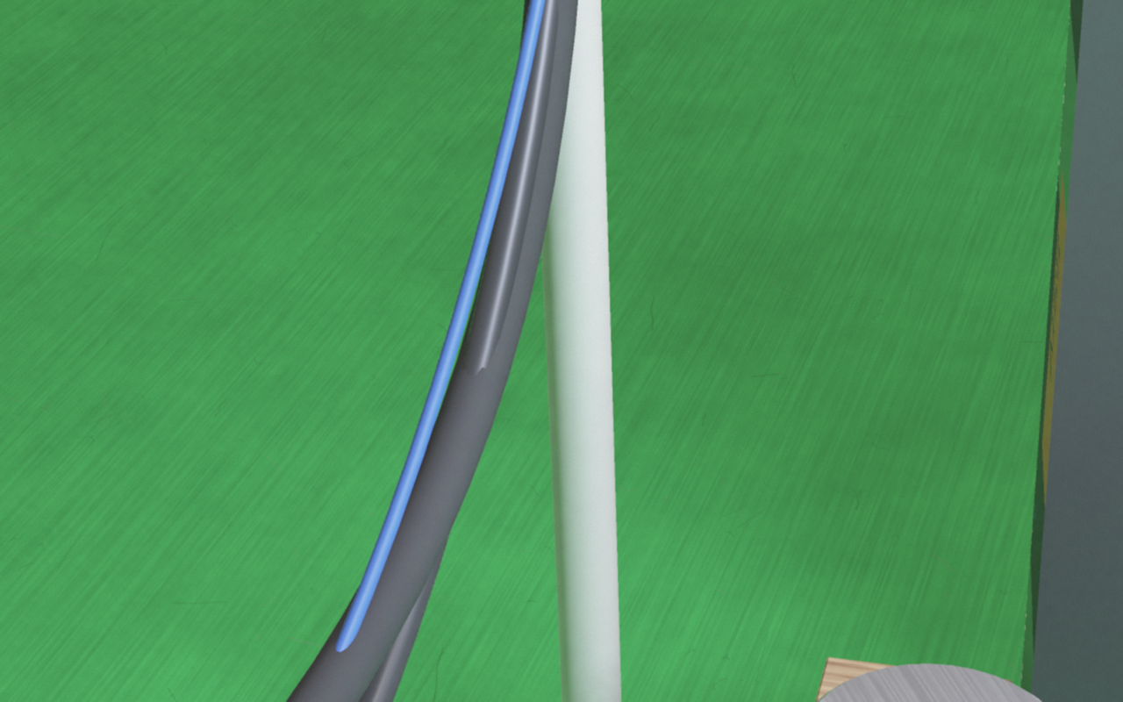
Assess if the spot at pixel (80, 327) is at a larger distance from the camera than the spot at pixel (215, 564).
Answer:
Yes
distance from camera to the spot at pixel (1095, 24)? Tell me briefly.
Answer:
Estimated at 61.4 centimetres.
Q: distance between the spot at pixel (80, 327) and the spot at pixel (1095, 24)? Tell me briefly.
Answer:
Close to 55.7 centimetres.
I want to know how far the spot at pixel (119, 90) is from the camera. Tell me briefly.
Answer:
That's 127.0 centimetres.
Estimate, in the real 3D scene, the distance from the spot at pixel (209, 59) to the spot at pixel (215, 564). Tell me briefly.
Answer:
Straight line: 48.1 centimetres.
